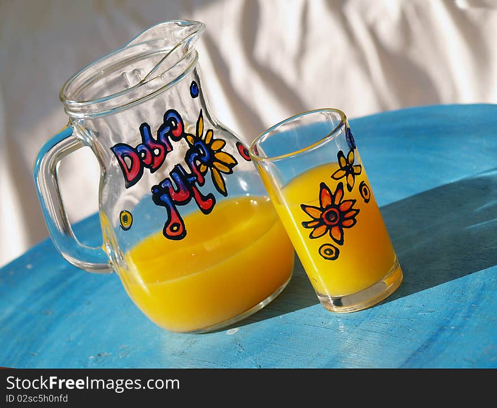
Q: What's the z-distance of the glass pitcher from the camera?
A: 64.4 centimetres, roughly.
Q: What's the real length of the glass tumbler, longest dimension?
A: Around 12.6 centimetres long.
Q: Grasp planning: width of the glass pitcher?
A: Maybe 13.9 centimetres.
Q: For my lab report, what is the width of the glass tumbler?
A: 5.8 centimetres
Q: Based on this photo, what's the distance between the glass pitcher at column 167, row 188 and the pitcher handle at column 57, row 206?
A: They're about 8.3 centimetres apart.
